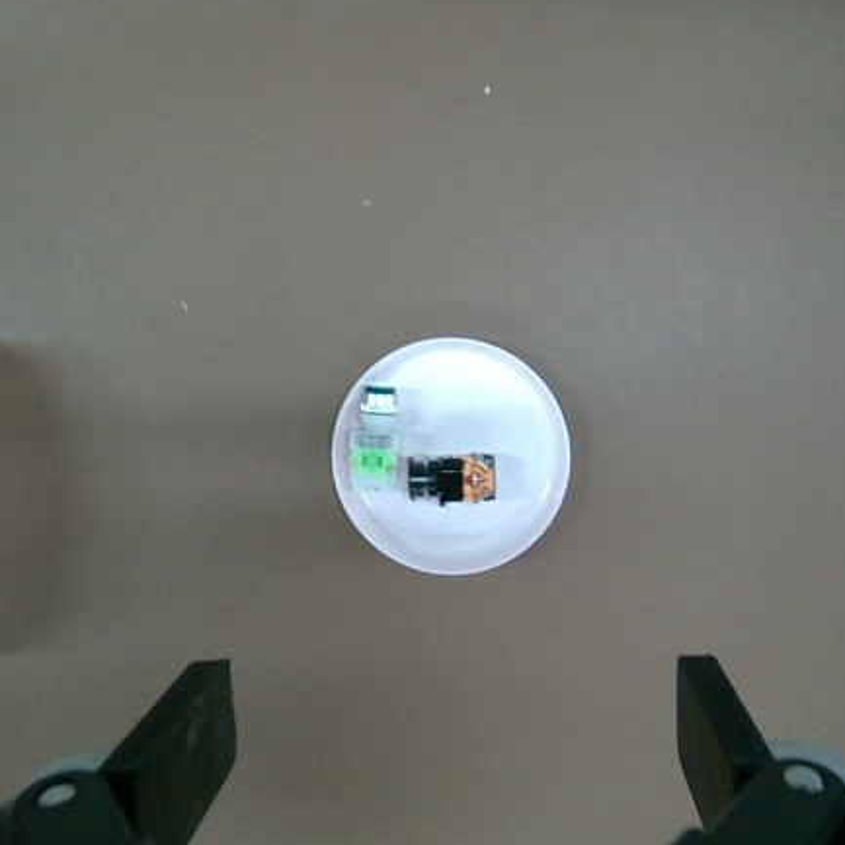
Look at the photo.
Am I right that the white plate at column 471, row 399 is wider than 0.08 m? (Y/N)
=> Y.
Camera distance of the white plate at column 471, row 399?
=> Around 0.597 m.
